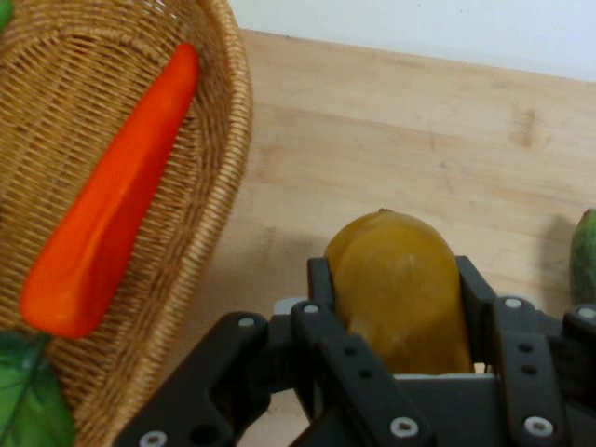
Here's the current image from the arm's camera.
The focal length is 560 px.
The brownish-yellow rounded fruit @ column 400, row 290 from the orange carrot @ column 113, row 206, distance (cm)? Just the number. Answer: 18.6
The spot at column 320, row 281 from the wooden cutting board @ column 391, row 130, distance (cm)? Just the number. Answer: 17.4
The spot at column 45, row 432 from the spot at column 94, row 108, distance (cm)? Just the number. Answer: 18.7
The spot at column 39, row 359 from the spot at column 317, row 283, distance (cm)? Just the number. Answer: 19.6
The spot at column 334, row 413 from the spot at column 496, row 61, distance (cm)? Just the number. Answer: 28.6
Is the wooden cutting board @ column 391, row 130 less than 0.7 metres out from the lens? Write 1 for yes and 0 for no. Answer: 1
